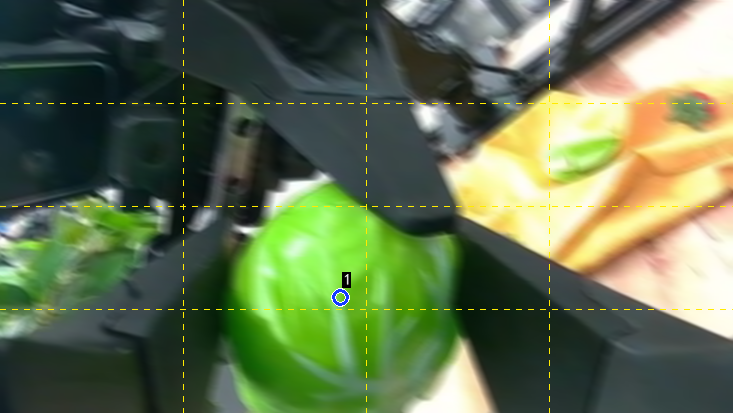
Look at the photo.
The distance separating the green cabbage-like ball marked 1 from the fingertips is 3 centimetres.
